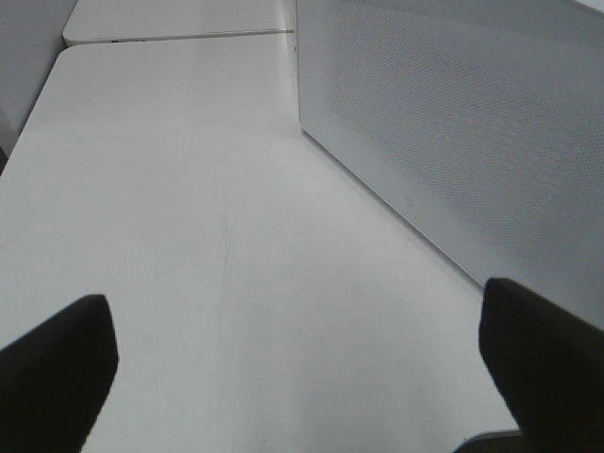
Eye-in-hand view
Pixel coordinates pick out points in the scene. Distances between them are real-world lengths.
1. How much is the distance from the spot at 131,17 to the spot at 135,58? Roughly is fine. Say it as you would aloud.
Twelve centimetres.
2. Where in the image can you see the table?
170,189
